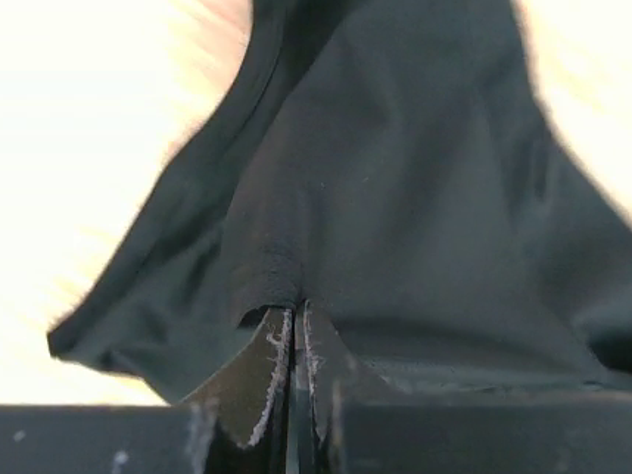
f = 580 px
Query: What's the z-distance of the black fabric seen at (398,192) from the camera?
Result: 265 millimeters
Query: how far is point (133,218) from the black fabric seen at (398,192) in real life
Result: 129 millimeters
Query: Please tell me the depth of point (142,292) as seen from the camera.
Result: 289 millimeters
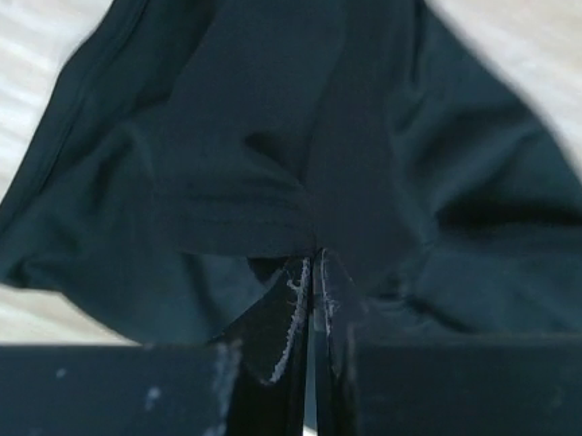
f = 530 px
Query: What's the z-distance of the black fabric seen at (286,96) from the camera?
Result: 250 millimeters
Query: how far is the black fabric seen at (286,96) from point (57,225) in real life
Result: 139 millimeters
Query: Please tell me the depth of point (526,10) as seen from the camera.
Result: 235 millimeters
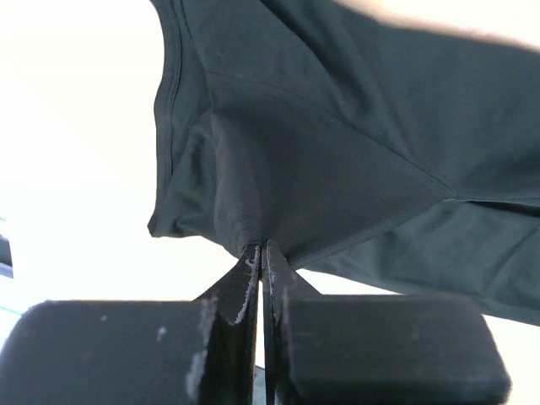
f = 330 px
Query: What's the z-distance of the black fabric seen at (338,152) from the camera?
Result: 242 millimeters
Query: how far is point (432,57) from the black fabric seen at (338,152) in real life
Result: 86 millimeters
Query: Please tell me the depth of point (73,31) as seen from the camera.
Result: 246 millimeters
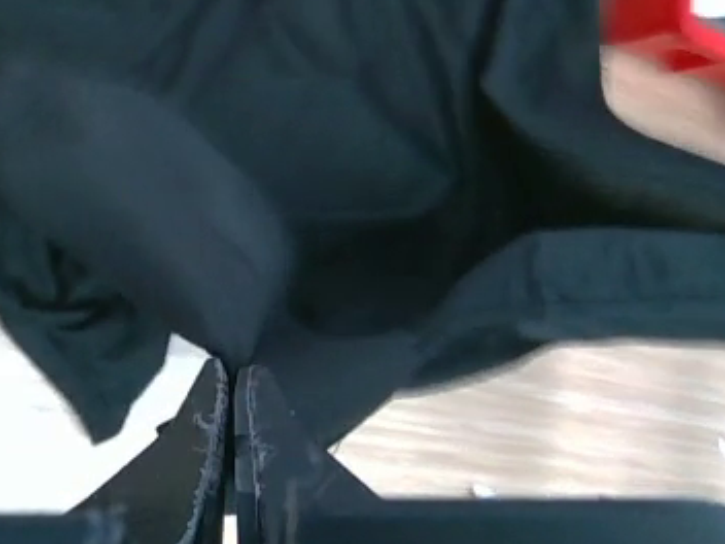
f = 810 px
Query: What's the z-distance of the cloth seen at (357,176) from the camera?
Result: 496 millimeters
Query: how far is the cloth seen at (357,176) from point (169,99) in real life
Result: 127 millimeters
Query: Please tell me the depth of point (141,472) as seen from the camera.
Result: 90 millimeters
